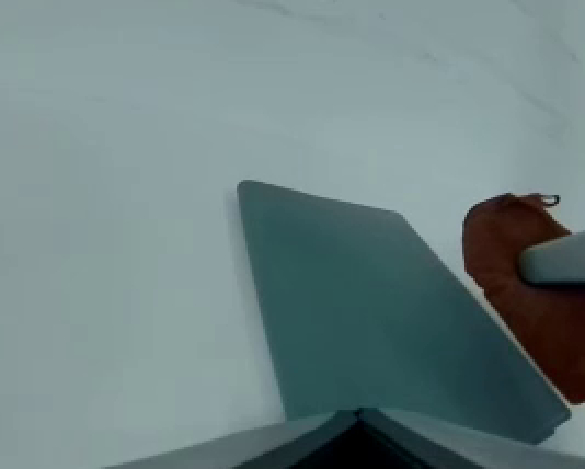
At what distance from the camera does the cloth at pixel [548, 305] appear, in inches? Use a full sentence.
The z-distance from the camera to the cloth at pixel [548, 305] is 6.2 inches.
What's the range from the camera to pixel [294, 143], in inches? Use a full sentence.
Measured from the camera, pixel [294, 143] is 16.0 inches away.
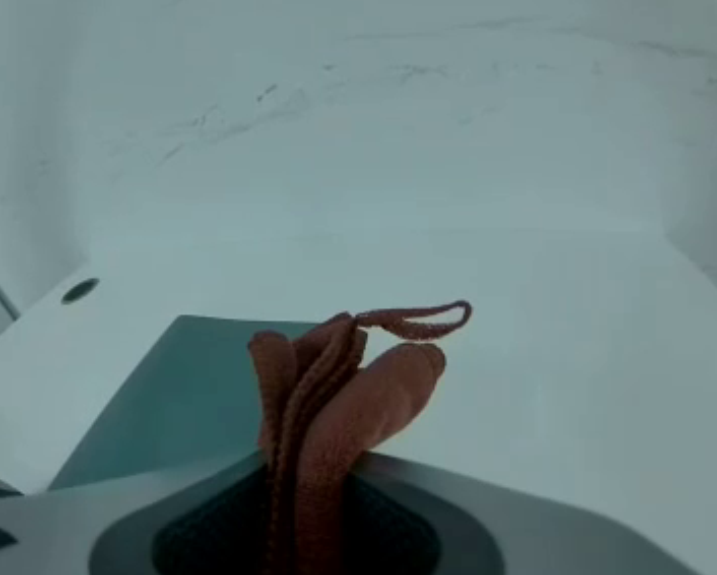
At what distance from the camera does pixel [594, 218] appear, in inches? Use a full sentence.
The z-distance from the camera to pixel [594, 218] is 12.2 inches.
What's the range from the camera to the cloth at pixel [319, 401], in inches? Use a full sentence.
Measured from the camera, the cloth at pixel [319, 401] is 3.8 inches away.
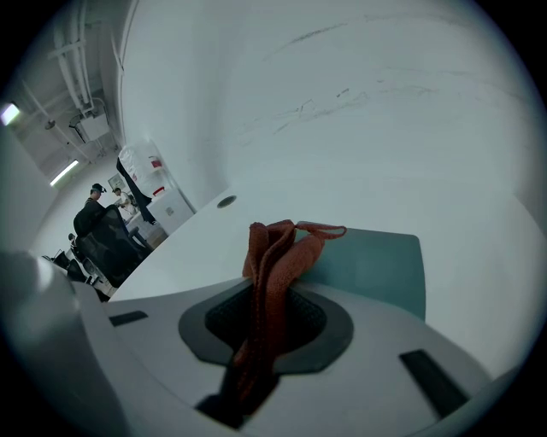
At what distance from the camera does the cloth at pixel [278, 252] appear, in inches? Use a full sentence.
The z-distance from the camera to the cloth at pixel [278, 252] is 4.0 inches.
What's the range from the camera to pixel [318, 210], in inches? Use a full sentence.
Measured from the camera, pixel [318, 210] is 8.4 inches away.
